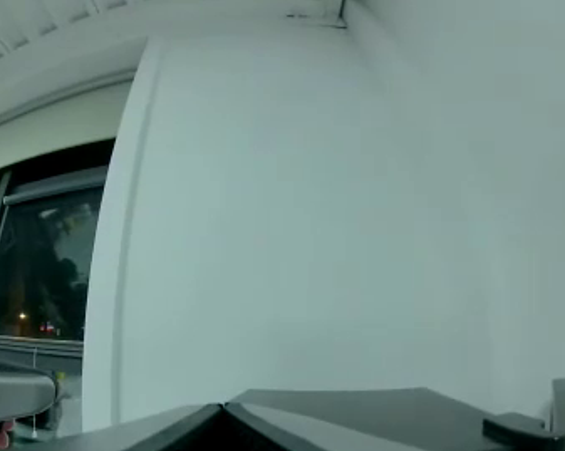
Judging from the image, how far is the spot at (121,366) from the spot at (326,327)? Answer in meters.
0.529 meters
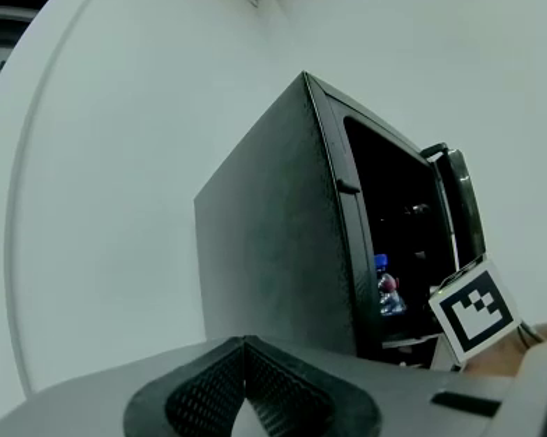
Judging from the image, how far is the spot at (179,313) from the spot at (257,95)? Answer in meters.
0.826 meters
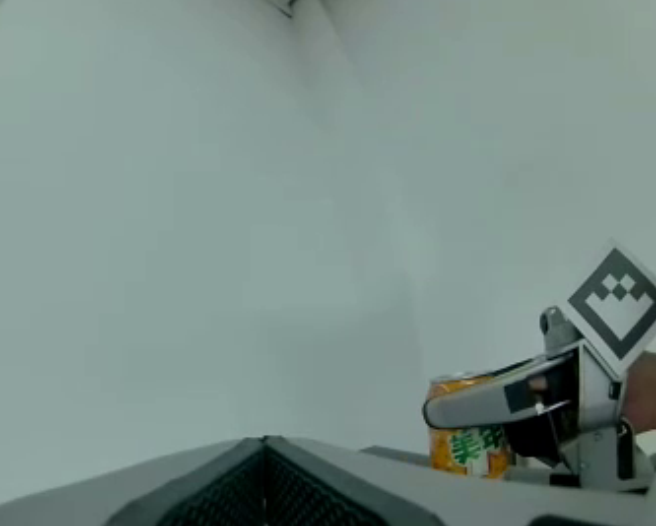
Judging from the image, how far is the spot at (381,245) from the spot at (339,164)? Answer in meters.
0.277 meters
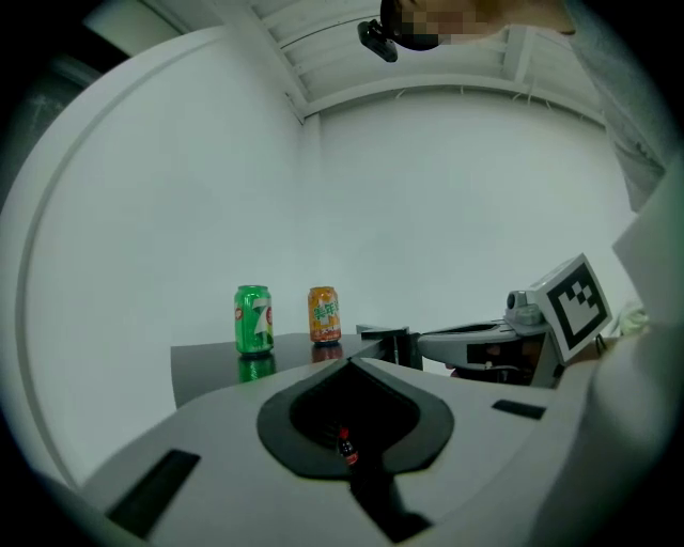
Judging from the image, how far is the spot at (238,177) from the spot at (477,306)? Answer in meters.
1.136 meters
